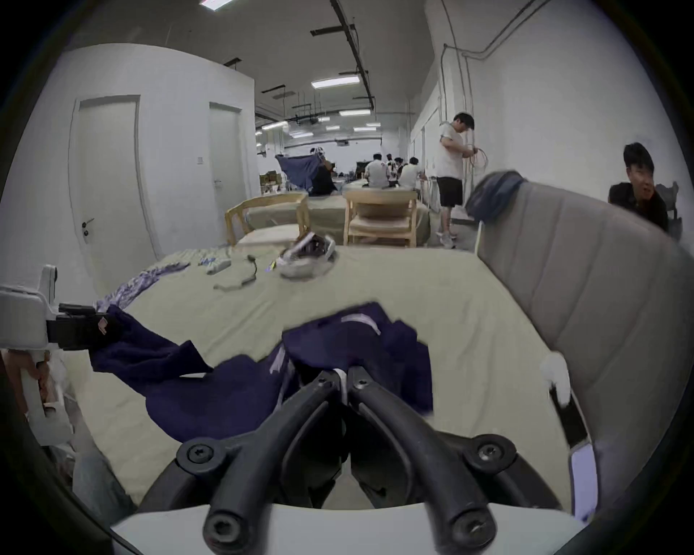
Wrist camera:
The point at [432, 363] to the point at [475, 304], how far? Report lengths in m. 0.27 m
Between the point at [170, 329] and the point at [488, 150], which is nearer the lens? The point at [170, 329]
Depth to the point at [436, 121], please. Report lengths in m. 3.35 m
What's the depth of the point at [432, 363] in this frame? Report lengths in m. 0.37 m
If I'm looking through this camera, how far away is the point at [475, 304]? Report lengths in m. 0.52 m
